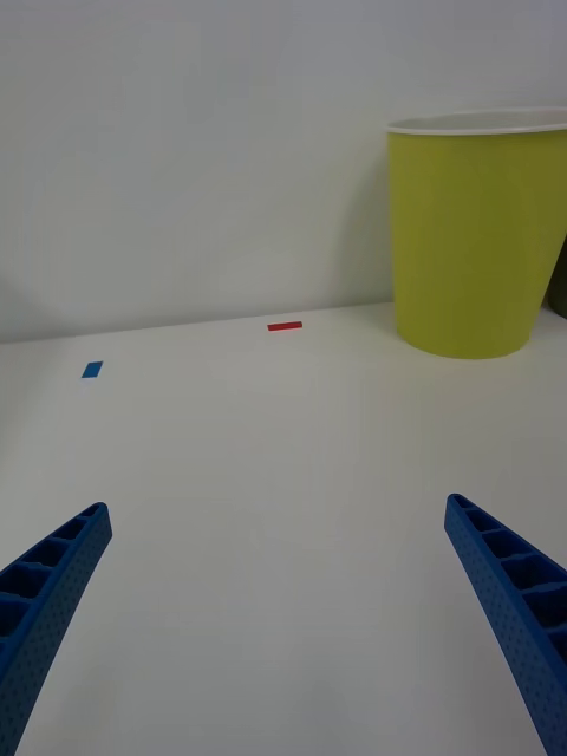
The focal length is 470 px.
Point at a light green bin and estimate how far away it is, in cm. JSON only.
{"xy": [478, 238], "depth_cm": 42.6}
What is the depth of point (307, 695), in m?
0.24
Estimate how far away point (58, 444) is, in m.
0.44
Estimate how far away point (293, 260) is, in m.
0.63
